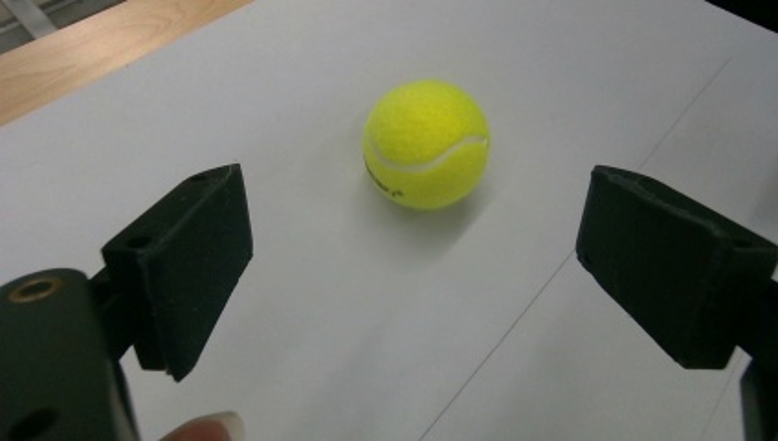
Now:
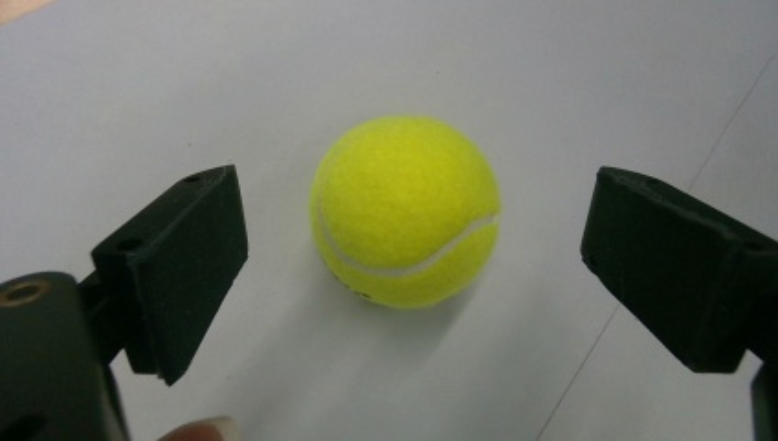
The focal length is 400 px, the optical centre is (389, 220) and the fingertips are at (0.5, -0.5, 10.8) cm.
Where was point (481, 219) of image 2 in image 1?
[474, 137]
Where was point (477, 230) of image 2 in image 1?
[471, 144]
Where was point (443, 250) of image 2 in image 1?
[448, 152]
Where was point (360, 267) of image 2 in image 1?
[396, 166]
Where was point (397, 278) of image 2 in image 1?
[420, 170]
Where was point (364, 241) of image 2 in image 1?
[398, 146]
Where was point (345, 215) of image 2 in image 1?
[387, 131]
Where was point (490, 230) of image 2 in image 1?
[482, 147]
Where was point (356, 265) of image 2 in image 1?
[393, 165]
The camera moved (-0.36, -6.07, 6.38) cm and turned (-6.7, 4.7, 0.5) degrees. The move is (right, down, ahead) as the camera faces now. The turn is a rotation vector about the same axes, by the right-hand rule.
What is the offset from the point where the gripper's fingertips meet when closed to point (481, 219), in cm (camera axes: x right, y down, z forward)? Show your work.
Match in image 1: (474, 137)
Lens distortion: small
Corrected for the turn = (474, 137) rotated by (6.7, -4.7, -0.5) degrees = (441, 88)
Shift in y = 88 - 219 = -131 px
Pixels from centre = 88 - 220 = -132 px
Depth = (focal length × move down - pixels from centre × move ahead) / shift = (400 × (-6.07) - (-132) × 6.38) / (-131) = (-2428 - (-842.16)) / (-131) = -1585.84 / (-131) = 12.1 cm
Right of the camera = (x - centre x) × depth / focal length = (481 - 389) × 12.1 / 400 = 2.8 cm
Down from the camera = (y - centre y) × depth / focal length = (219 - 220) × 12.1 / 400 = 0.0 cm
Offset = (right, down, depth) - fingertips = (2.8, 0.0, 12.1) - (0.5, -0.5, 10.8) = (2.3, 0.5, 1.3) cm
Between the fingers? maybe
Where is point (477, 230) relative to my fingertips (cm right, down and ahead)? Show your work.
Match in image 1: (471, 144)
Lens distortion: small
Corrected for the turn = (471, 144) rotated by (6.7, -4.7, -0.5) degrees = (438, 95)
Shift in y = 95 - 230 = -135 px
Pixels from centre = 95 - 220 = -125 px
Depth = (focal length × move down - pixels from centre × move ahead) / shift = (400 × (-6.07) - (-125) × 6.38) / (-135) = (-2428 - (-797.5)) / (-135) = -1630.5 / (-135) = 12.1 cm
Right of the camera = (x - centre x) × depth / focal length = (477 - 389) × 12.1 / 400 = 2.7 cm
Down from the camera = (y - centre y) × depth / focal length = (230 - 220) × 12.1 / 400 = 0.3 cm
Offset = (right, down, depth) - fingertips = (2.7, 0.3, 12.1) - (0.5, -0.5, 10.8) = (2.2, 0.8, 1.3) cm
Between the fingers? maybe
